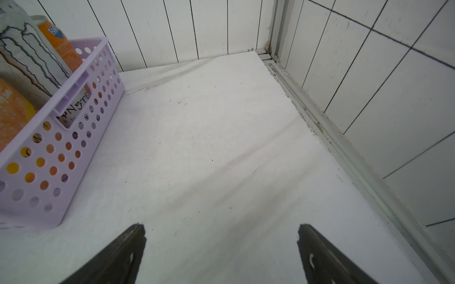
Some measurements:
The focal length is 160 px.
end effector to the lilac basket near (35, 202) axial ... 4 cm
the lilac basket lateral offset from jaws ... 17 cm to the left
